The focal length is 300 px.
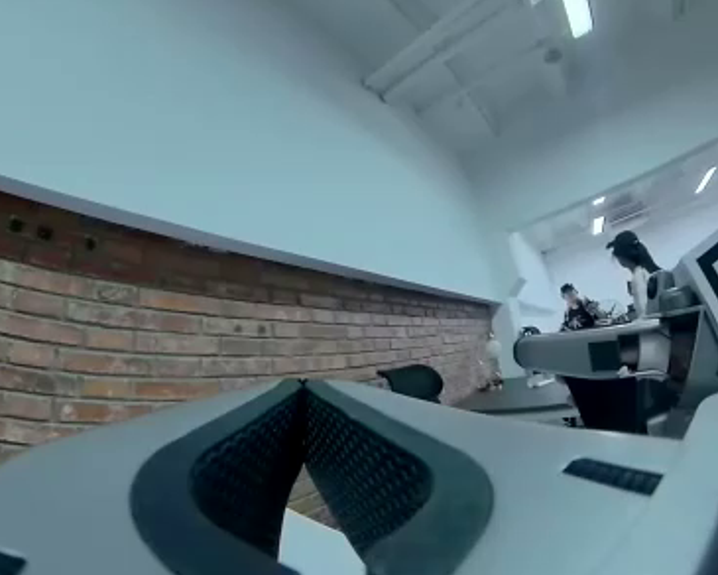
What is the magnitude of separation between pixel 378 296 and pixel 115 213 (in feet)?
4.10

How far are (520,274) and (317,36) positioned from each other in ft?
10.07

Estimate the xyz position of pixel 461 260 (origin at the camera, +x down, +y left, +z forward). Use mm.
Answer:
(-200, -830, 2382)

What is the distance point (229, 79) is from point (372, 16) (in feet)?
5.04

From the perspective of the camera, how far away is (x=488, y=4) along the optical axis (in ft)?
4.43

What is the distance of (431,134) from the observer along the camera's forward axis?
2.90 meters

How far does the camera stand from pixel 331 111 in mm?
1430

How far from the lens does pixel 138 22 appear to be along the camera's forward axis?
0.59m

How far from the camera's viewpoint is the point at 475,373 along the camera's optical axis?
2.48 meters

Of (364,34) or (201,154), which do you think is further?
(364,34)

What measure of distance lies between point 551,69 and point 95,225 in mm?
4071

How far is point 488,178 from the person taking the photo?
137.29 inches

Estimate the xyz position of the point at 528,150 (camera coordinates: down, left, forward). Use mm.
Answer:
(-1574, -2120, 3195)

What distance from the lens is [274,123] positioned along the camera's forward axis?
1.05 meters

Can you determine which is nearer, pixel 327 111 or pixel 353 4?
pixel 327 111

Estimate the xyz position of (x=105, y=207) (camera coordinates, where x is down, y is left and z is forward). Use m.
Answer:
(-0.171, 0.604, 0.536)

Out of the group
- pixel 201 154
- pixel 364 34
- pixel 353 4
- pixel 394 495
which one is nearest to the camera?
pixel 394 495

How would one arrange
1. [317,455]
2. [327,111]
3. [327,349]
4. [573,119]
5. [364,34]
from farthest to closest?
[573,119] > [364,34] > [327,111] > [327,349] > [317,455]

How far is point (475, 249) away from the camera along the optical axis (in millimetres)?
2863

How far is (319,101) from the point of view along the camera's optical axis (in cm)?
137.0

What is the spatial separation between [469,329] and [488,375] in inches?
21.33

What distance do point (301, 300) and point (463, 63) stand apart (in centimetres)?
270.5

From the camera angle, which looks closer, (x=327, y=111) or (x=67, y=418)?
(x=67, y=418)
